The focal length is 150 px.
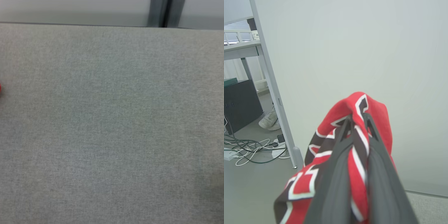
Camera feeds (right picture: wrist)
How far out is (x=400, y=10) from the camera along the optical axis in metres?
0.396

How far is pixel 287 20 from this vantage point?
568 millimetres

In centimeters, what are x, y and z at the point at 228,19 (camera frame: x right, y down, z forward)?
(-64.5, -56.1, 98.3)

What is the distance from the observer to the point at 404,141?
54.6cm

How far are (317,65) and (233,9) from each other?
75.2 centimetres

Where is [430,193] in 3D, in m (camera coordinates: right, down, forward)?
(0.390, 0.343, 0.576)

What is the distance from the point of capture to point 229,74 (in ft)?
8.590

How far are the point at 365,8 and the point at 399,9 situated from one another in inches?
4.07

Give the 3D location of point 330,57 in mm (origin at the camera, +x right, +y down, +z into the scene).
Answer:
(-21, -195, 551)

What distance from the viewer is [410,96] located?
473mm

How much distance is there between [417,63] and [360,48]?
0.188m

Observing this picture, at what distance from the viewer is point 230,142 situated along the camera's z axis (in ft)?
4.941

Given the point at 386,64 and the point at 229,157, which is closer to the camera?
the point at 386,64

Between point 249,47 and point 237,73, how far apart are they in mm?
2117

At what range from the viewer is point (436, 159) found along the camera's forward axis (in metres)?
0.514

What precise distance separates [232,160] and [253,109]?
69.1 cm

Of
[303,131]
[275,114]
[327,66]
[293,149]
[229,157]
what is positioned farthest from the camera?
[275,114]

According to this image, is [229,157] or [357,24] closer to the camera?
[357,24]

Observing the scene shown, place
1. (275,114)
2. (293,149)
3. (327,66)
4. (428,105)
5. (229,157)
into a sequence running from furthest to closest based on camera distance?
(275,114) → (229,157) → (293,149) → (327,66) → (428,105)

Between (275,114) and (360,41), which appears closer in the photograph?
(360,41)

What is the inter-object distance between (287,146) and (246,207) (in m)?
0.372

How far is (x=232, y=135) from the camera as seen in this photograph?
1.612 m

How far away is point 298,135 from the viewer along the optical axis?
79.8cm
